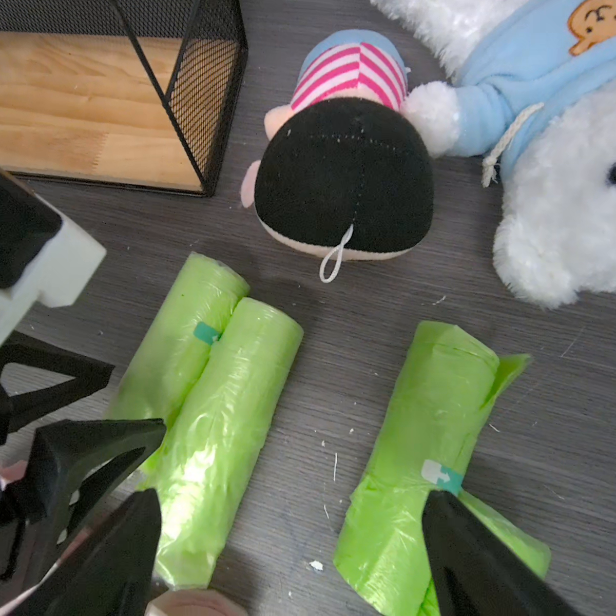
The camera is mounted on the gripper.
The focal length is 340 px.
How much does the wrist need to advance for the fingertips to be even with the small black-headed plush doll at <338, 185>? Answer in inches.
5.4 inches.
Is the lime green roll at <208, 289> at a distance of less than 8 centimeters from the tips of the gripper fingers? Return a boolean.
False
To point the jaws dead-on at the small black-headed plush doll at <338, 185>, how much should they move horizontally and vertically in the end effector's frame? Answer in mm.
21 millimeters right, 61 millimeters up.
